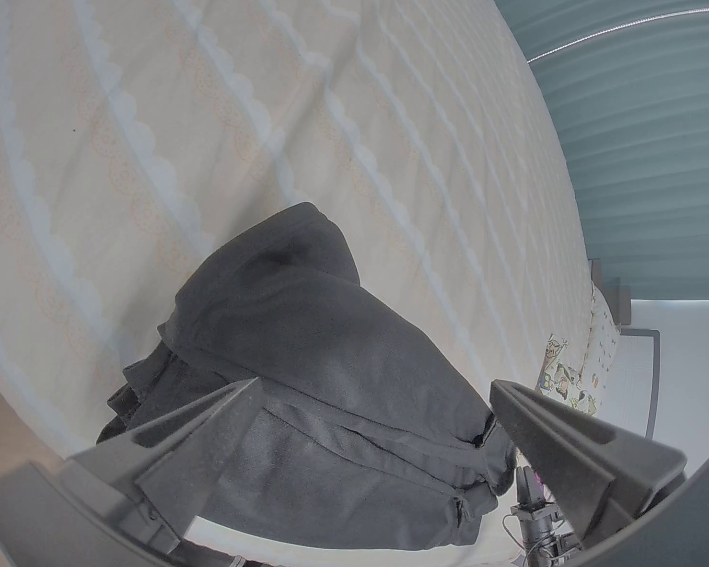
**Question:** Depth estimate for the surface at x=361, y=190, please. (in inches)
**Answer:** About 7.9 inches.

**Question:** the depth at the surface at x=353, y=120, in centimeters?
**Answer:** About 19.2 centimeters.

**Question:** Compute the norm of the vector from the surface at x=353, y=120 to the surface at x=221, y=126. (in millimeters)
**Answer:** About 111 millimeters.

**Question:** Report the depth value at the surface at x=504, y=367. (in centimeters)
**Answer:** About 36.1 centimeters.

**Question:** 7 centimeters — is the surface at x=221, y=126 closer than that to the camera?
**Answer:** No.

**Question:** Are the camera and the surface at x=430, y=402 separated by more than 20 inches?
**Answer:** No.

